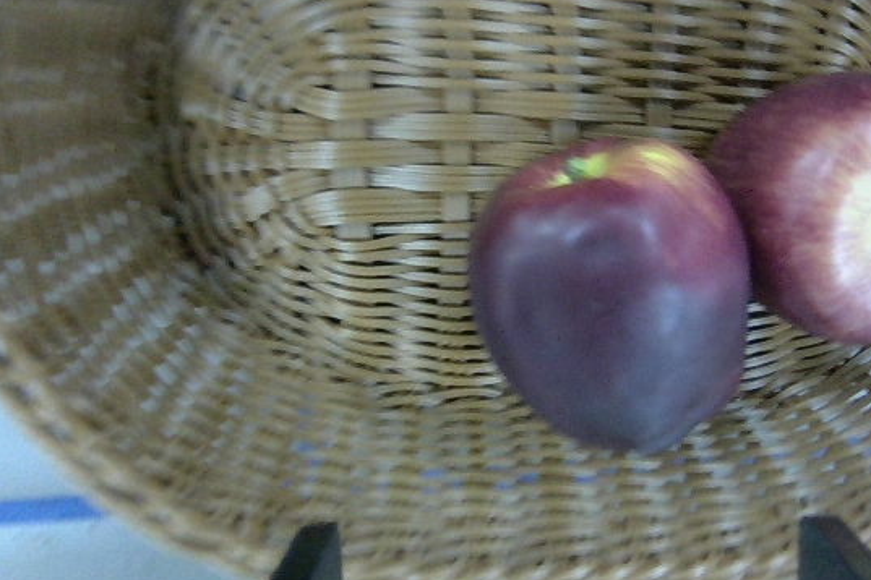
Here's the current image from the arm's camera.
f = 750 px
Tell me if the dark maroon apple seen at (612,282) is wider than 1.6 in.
Yep
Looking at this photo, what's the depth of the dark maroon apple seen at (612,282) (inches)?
Around 7 in
